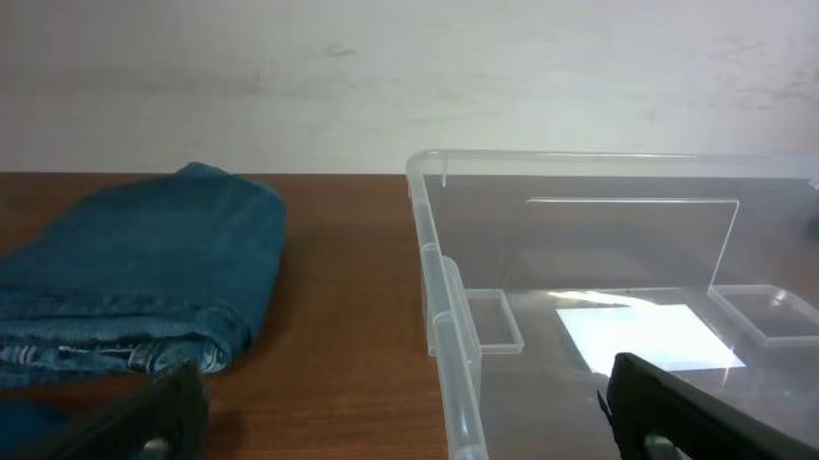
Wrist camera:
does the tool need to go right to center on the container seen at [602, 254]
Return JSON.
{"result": true}
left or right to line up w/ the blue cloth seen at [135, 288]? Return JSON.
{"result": "left"}
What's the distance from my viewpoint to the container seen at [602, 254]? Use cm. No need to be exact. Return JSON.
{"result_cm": 39}
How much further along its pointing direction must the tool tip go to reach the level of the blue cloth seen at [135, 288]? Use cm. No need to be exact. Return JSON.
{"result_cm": 19}
